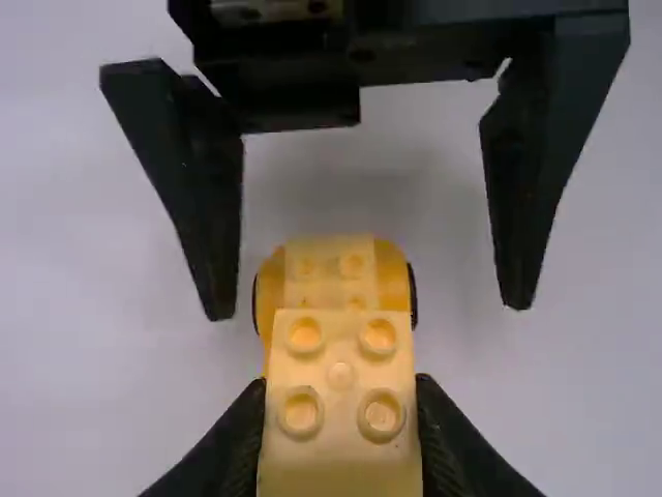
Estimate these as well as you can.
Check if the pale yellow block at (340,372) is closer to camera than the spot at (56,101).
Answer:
Yes.
